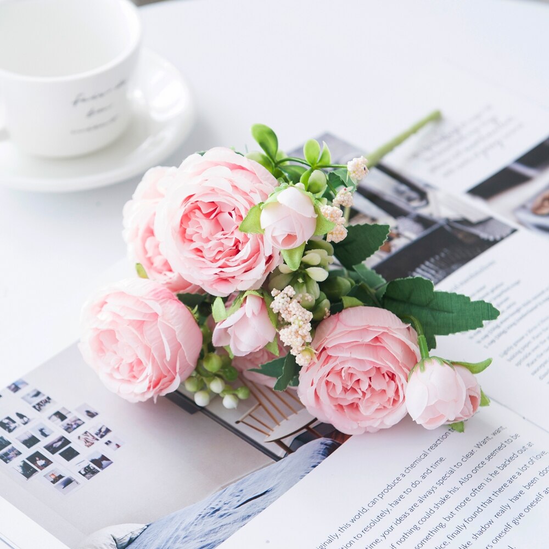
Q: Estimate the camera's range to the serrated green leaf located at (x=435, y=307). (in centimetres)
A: 47.1 cm
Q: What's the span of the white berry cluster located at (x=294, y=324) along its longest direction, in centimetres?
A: 3.2 cm
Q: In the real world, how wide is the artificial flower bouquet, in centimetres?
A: 16.2 cm
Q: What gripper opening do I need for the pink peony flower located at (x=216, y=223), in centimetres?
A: 6.0 cm
